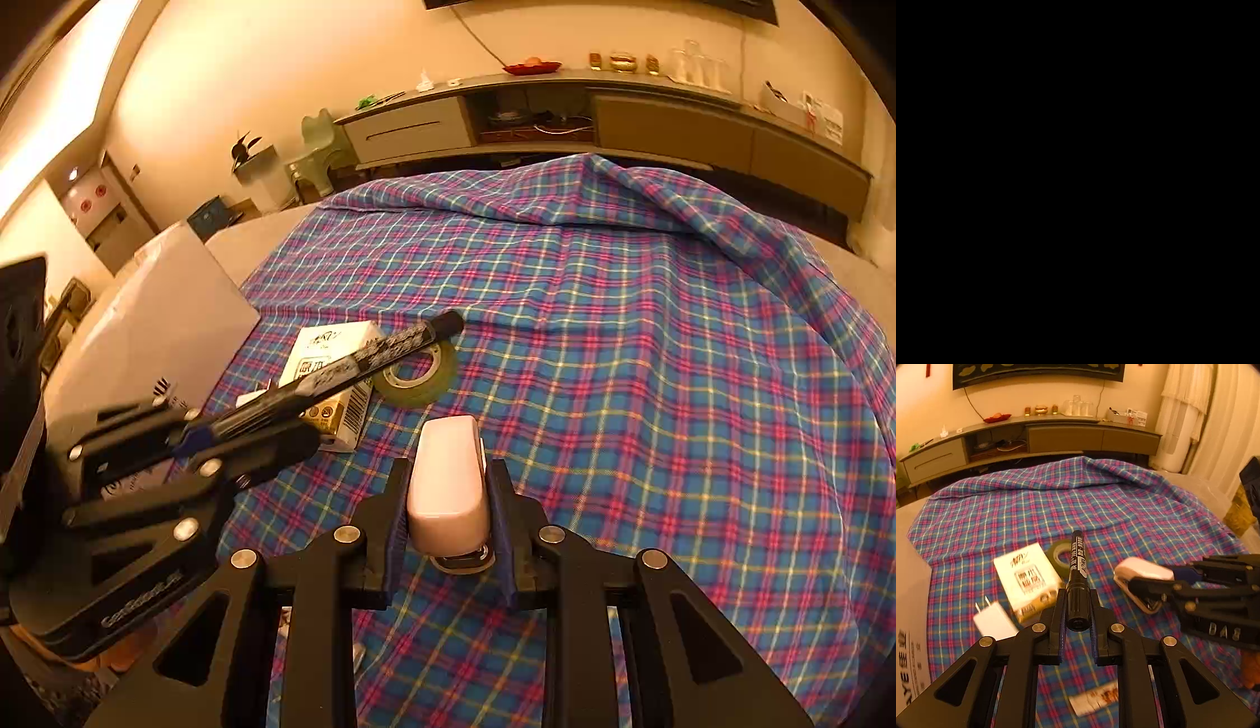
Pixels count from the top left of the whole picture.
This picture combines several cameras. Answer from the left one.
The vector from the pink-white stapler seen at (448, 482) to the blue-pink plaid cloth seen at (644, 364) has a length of 107 mm.
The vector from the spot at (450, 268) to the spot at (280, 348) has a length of 140 mm.
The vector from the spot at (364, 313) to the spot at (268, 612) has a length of 198 mm.
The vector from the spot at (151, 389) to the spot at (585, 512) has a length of 288 mm.
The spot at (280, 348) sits 241 mm from the camera.
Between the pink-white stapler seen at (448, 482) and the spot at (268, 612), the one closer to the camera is the spot at (268, 612).
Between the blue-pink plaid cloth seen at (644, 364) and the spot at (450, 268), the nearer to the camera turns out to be the blue-pink plaid cloth seen at (644, 364).
